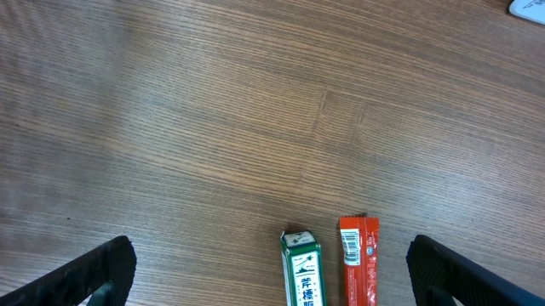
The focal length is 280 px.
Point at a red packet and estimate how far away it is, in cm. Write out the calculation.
Position in the image: (358, 226)
Edges: (344, 261), (376, 261)
Span in the image = 376 - 344 = 32 px
Real span ≈ 3.0 cm
Distance from the camera = focal length × real span / span in the image = 280 × 3.0 / 32 = 26.2 cm
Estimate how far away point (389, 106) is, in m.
0.244
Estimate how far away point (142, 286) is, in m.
0.240
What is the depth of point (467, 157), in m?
0.258
